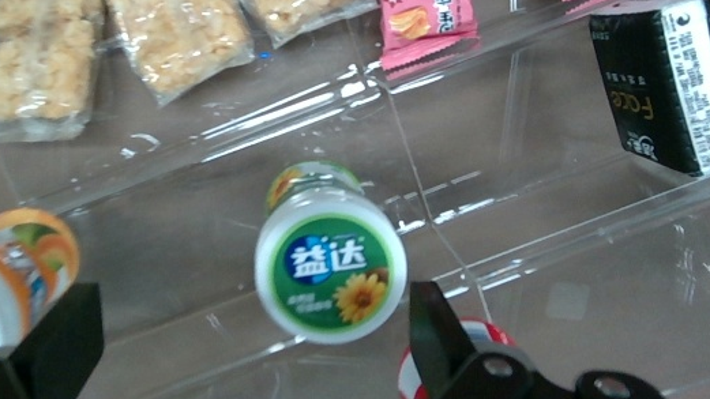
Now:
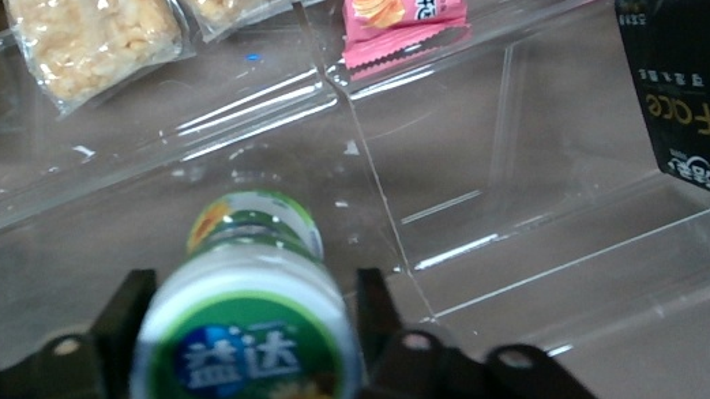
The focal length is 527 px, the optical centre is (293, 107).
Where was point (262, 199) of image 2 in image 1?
[323, 166]
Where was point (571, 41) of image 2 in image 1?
[563, 49]
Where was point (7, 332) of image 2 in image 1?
[102, 281]
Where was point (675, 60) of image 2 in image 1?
[628, 66]
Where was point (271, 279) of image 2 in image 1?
[349, 207]
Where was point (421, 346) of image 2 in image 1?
on the gripper
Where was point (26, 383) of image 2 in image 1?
on the gripper
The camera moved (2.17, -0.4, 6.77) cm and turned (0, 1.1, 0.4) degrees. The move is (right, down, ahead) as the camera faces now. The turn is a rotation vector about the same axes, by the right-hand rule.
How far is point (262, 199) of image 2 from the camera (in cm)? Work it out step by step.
Same point in image 1: (323, 166)
Lens distortion: small
Corrected for the turn = (323, 166) rotated by (0, -1.1, -0.4) degrees = (313, 166)
Disparity in x = 313 - 262 = 51 px
Pixels from centre = 313 - 293 = 20 px
Depth = (focal length × move right - pixels from centre × move ahead) / disparity = (527 × 2.17 - 20 × 6.77) / 51 = (1143.59 - 135.4) / 51 = 1008.19 / 51 = 19.8 cm
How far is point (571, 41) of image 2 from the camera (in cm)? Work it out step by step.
Same point in image 1: (563, 49)
Lens distortion: small
Corrected for the turn = (563, 49) rotated by (0, -1.1, -0.4) degrees = (550, 48)
Disparity in x = 550 - 571 = -21 px
Pixels from centre = 550 - 293 = 257 px
Depth = (focal length × move right - pixels from centre × move ahead) / disparity = (527 × 2.17 - 257 × 6.77) / (-21) = (1143.59 - 1739.89) / (-21) = -596.3 / (-21) = 28.4 cm
